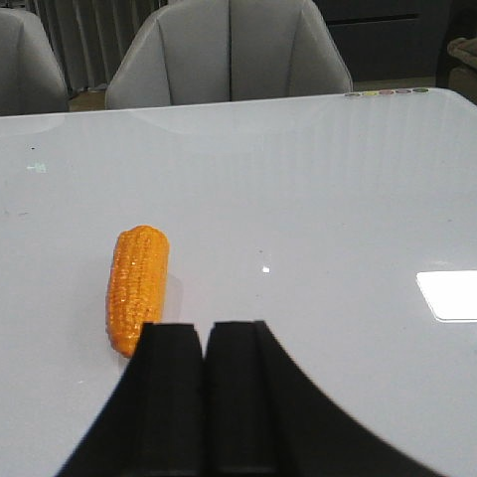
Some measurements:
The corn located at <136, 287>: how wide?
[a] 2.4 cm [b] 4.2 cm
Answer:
b
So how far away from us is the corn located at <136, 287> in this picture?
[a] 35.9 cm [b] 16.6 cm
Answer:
a
